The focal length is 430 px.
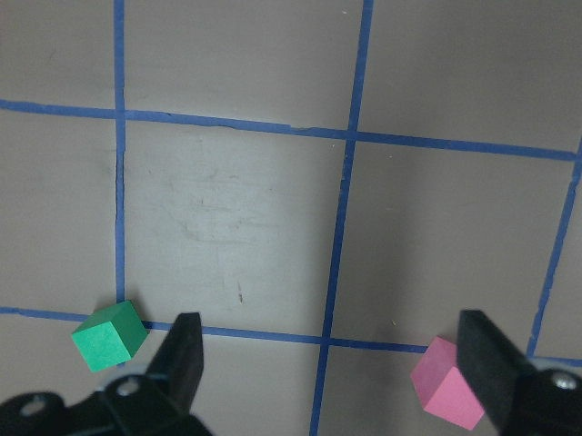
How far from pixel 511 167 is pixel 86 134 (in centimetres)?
44.4

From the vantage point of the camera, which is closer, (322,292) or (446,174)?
(446,174)

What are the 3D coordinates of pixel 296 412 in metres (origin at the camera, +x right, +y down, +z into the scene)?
(-0.003, 0.240, 0.519)

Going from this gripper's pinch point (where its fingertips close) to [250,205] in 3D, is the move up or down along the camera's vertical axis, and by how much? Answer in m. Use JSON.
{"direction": "up", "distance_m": 0.050}

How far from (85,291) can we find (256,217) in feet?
0.707

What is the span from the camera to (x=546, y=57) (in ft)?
1.369

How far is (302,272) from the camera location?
47.5 centimetres

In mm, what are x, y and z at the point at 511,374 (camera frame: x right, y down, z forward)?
(54, 40, 108)

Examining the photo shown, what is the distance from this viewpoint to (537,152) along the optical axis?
44.0 cm

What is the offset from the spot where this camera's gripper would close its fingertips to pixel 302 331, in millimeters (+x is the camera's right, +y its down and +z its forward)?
(-7, 95, 333)

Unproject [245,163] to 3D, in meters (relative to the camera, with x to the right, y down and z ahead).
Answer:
(-0.056, -0.055, 0.446)

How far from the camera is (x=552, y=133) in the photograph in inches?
17.12

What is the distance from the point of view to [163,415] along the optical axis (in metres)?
0.085

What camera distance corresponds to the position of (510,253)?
46.6cm

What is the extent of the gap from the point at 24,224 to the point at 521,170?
53.8 cm

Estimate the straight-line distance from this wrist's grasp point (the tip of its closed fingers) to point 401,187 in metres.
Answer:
0.314

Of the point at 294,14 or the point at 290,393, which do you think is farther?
the point at 290,393

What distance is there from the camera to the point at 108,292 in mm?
484

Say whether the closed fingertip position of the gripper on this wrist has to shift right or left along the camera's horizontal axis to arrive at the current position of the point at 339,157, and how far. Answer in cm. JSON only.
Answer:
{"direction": "right", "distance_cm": 3.1}

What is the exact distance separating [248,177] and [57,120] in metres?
0.205

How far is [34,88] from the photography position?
0.431m

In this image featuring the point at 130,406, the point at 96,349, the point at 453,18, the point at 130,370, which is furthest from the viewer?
the point at 130,370

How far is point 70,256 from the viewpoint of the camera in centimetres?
47.4

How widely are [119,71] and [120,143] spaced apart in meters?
0.072

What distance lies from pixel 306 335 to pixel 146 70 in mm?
334

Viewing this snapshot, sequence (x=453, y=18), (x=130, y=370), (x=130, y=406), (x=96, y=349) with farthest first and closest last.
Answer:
(x=130, y=370) > (x=96, y=349) > (x=453, y=18) > (x=130, y=406)

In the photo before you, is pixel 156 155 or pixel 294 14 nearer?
pixel 294 14
